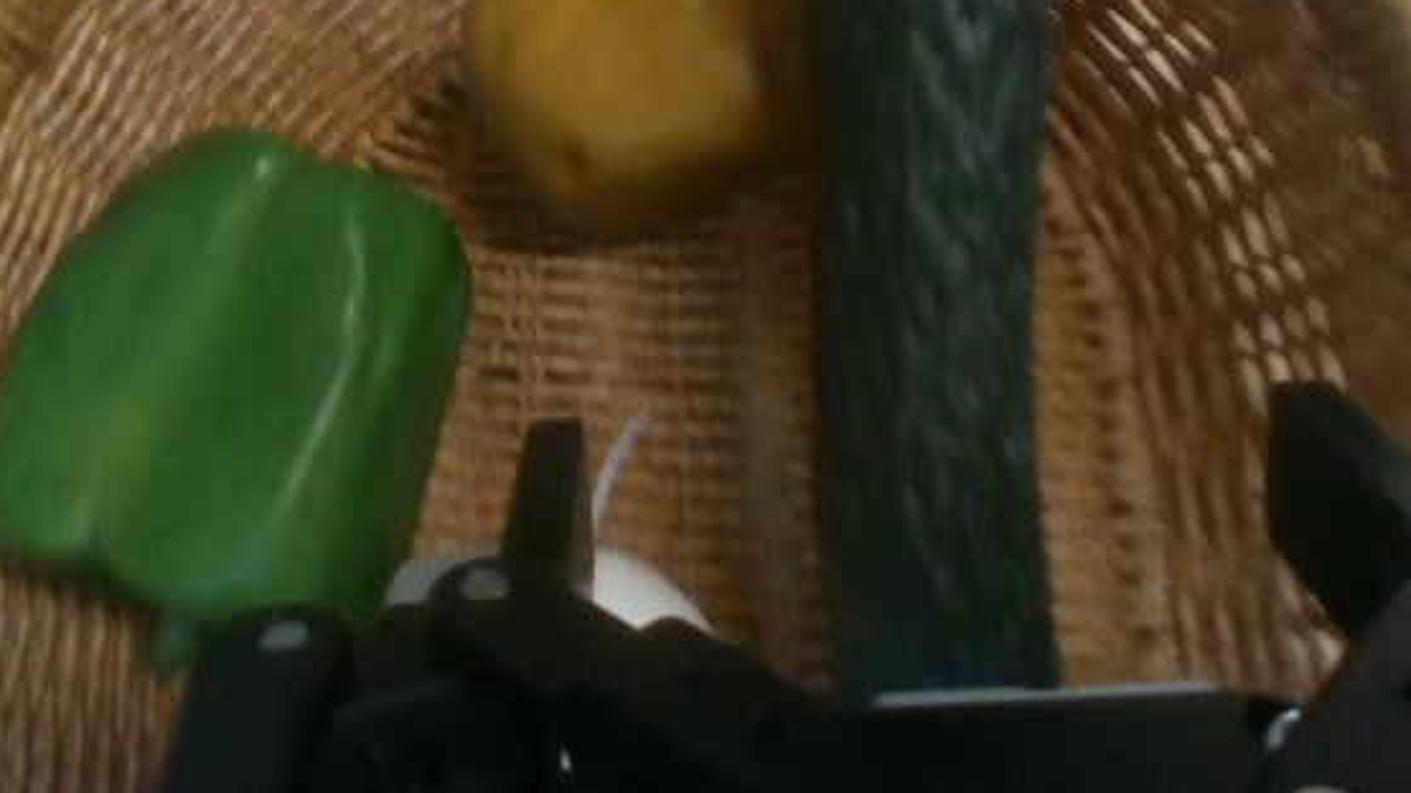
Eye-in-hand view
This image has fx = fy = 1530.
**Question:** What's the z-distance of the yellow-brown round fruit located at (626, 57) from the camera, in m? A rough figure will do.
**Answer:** About 0.26 m

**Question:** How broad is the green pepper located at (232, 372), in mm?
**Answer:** About 70 mm

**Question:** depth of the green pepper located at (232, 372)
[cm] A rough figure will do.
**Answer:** About 24 cm

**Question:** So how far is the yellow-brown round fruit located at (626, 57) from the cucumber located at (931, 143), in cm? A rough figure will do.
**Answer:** About 7 cm

